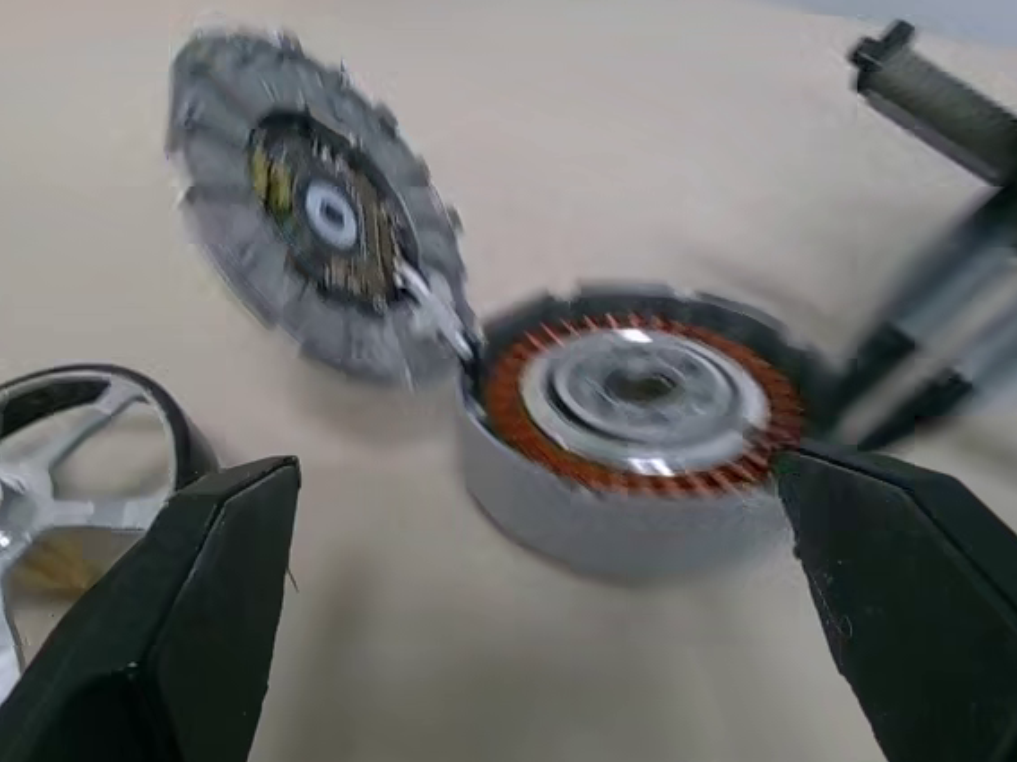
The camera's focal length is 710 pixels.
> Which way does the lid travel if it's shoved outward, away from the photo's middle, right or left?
left
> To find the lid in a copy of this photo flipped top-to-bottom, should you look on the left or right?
left
